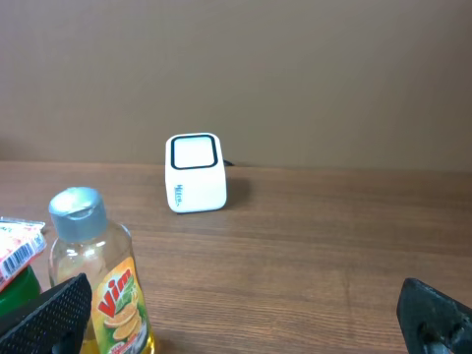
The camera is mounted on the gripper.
gripper to the white rounded-rectangular scanner: go left or go right?
(1) right
(2) left
Answer: 2
how far is the white rounded-rectangular scanner in front of gripper along the direction its pointing
(1) 392 millimetres
(2) 2005 millimetres
(3) 1163 millimetres
(4) 675 millimetres
Answer: 1
